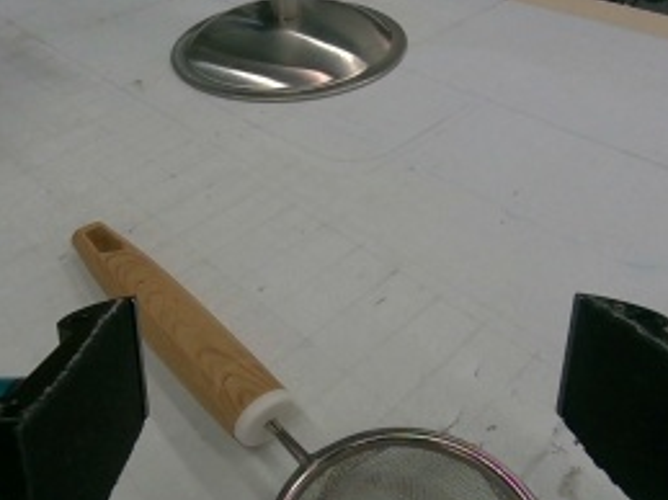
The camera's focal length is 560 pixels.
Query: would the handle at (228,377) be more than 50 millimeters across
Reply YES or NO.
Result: NO.
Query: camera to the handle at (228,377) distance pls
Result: 6.2 inches.
